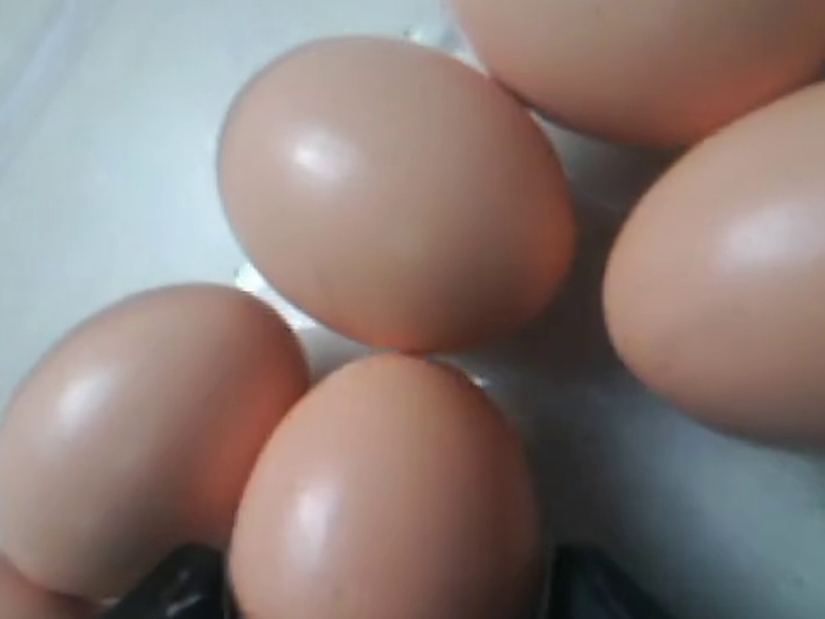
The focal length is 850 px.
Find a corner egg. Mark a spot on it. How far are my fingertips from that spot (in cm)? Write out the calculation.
Where the fingertips would meet: at (393, 607), depth ≈ 12.0 cm
Corner egg: at (134, 432), depth ≈ 11.8 cm
Ahead = object depth − fingertip depth = 11.8 − 12.0 = -0.2 cm
Right of the fingertips ≈ -3.6 cm
Down from the fingertips ≈ -2.5 cm
Total distance = √(ahead² + right² + down²) = √((-0.2)² + (-3.6)² + (-2.5)²) = 4.4 cm
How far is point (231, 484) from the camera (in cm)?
12.2
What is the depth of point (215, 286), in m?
0.131
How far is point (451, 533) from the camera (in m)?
0.097
